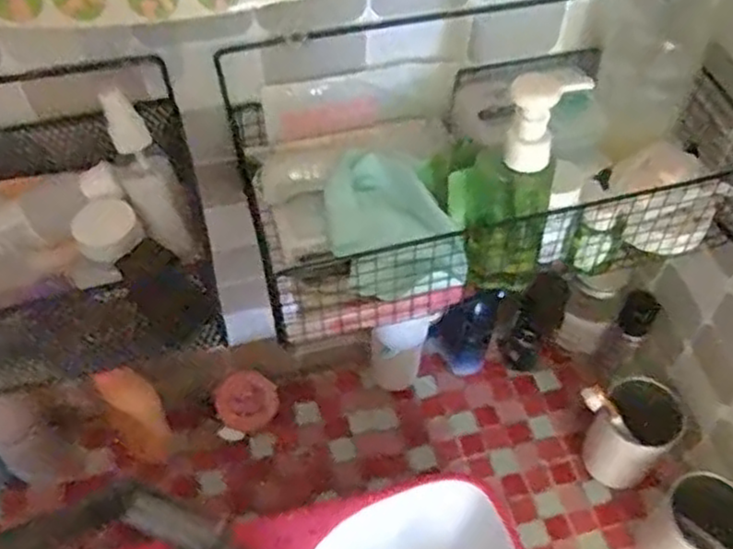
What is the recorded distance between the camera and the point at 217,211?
595 millimetres

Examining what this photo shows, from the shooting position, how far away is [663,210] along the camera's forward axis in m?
0.497

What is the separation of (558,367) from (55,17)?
1.975 feet

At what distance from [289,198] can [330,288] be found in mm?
91

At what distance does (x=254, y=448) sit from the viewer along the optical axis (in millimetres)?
763

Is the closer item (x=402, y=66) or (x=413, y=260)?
(x=413, y=260)

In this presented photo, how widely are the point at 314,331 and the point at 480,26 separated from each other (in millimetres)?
247

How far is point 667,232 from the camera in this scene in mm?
515

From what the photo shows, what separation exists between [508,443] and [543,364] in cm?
11.4

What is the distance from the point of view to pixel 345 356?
0.793 metres

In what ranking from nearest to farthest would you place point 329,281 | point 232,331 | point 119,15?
point 119,15 < point 329,281 < point 232,331

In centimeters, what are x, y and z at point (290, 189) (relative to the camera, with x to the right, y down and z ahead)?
(-5.5, -6.2, 53.9)

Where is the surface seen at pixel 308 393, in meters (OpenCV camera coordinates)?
(-0.063, 0.129, 0.782)

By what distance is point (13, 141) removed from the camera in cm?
49.4

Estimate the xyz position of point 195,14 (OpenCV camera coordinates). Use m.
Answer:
(-0.100, -0.152, 0.442)

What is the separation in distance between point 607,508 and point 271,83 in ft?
1.704

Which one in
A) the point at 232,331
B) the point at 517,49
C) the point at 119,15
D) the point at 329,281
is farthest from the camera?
the point at 232,331

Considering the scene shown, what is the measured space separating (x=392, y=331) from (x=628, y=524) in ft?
0.999

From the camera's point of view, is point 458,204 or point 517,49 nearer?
point 458,204

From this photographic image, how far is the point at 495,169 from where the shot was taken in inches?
18.59

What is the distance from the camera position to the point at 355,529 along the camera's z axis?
0.582 m

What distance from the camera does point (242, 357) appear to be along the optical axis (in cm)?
77.7

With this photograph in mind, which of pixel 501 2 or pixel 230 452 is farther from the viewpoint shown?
pixel 230 452
